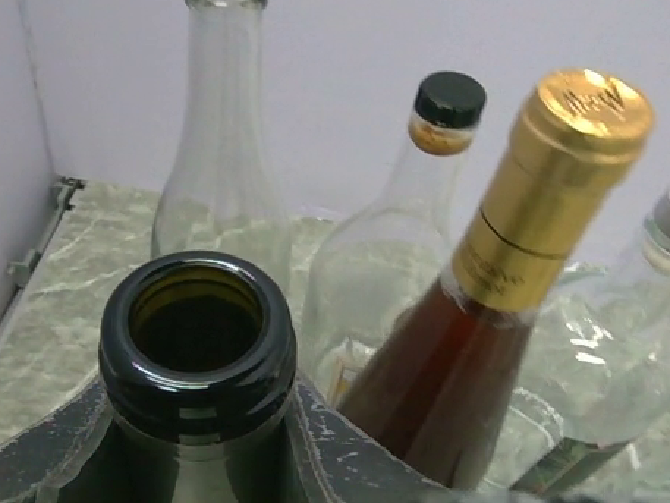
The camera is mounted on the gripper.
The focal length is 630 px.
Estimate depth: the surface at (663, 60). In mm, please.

470 mm

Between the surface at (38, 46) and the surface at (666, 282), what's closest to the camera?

the surface at (666, 282)

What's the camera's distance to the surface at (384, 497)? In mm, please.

70 mm

